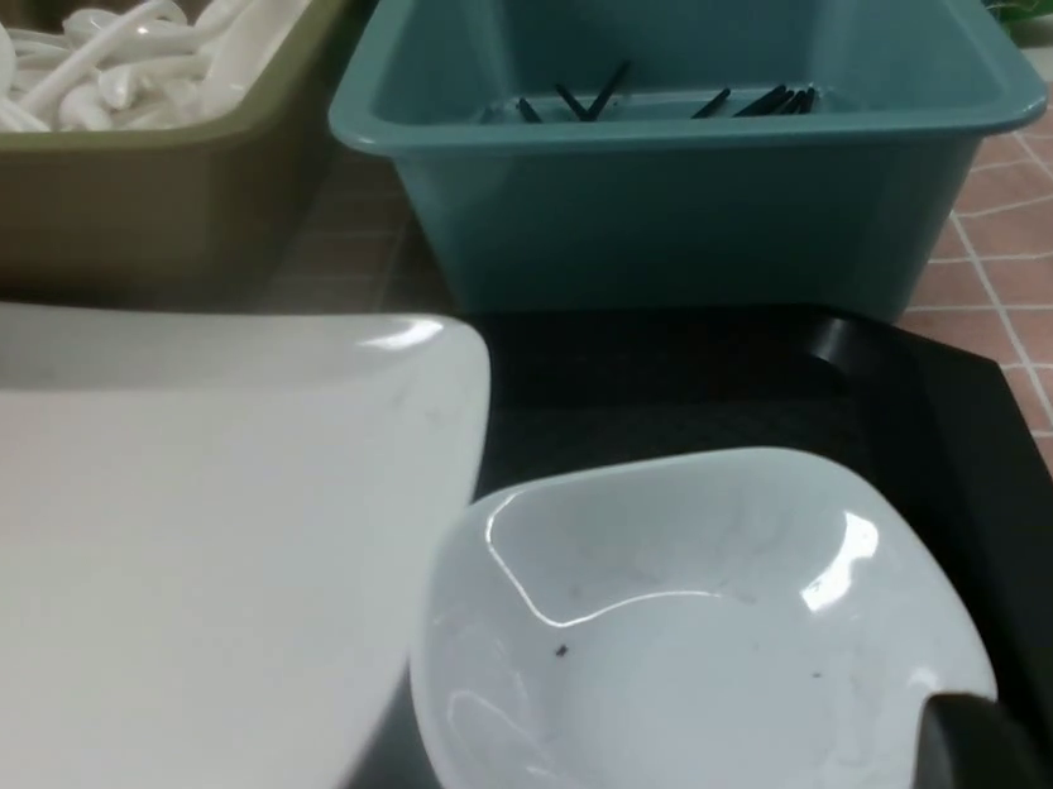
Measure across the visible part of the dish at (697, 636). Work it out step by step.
Actual span: about 13.0 cm
Edges: (416, 710), (972, 626)
Span in the image = sqrt((972 - 416)^2 + (710 - 626)^2) = 562 px
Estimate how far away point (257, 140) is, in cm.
38.7
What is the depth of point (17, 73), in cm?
51.9
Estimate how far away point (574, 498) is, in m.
0.32
